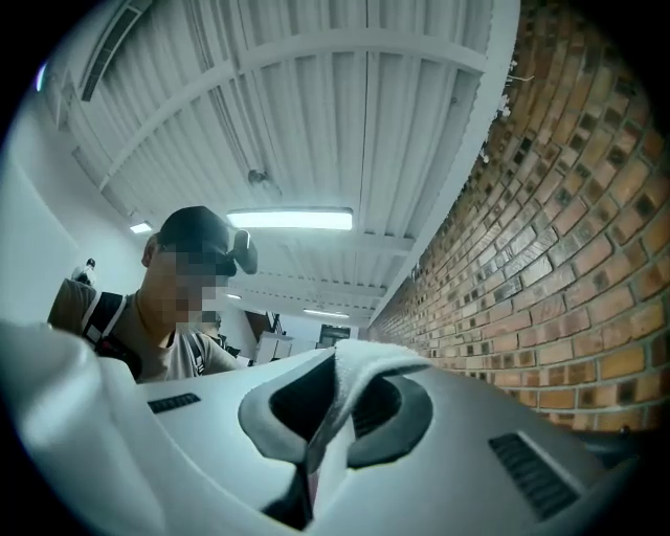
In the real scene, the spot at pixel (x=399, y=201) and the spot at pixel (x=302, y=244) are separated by 4 ft, point to point.
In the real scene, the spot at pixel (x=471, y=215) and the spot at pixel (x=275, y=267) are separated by 10 ft, point to point.
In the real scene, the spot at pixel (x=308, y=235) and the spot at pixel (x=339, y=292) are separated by 6 ft, point to point.
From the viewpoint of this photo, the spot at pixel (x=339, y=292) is 11 ft away.
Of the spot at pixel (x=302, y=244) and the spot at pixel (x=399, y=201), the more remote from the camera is the spot at pixel (x=302, y=244).
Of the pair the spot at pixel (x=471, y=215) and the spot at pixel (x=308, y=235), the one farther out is the spot at pixel (x=308, y=235).
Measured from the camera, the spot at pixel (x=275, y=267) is 10 ft away.
